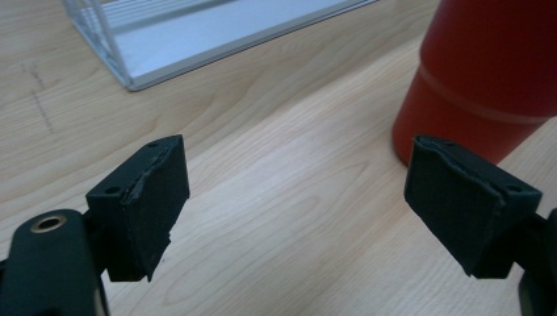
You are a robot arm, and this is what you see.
- Checking: how far is the cup located at (488, 73) from my camera right now? Answer in millimetres.
- Along the camera's viewing axis, the cup located at (488, 73) is 135 millimeters out.
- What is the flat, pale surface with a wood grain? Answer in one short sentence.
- It is a wooden tabletop.
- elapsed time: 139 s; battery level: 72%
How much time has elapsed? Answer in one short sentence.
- The elapsed time is 139 seconds.
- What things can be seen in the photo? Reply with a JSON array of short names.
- ["red cup", "wire basket or rack", "wooden table", "black gripper fingers"]
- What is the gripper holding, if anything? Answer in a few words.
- Nothing, it's empty.
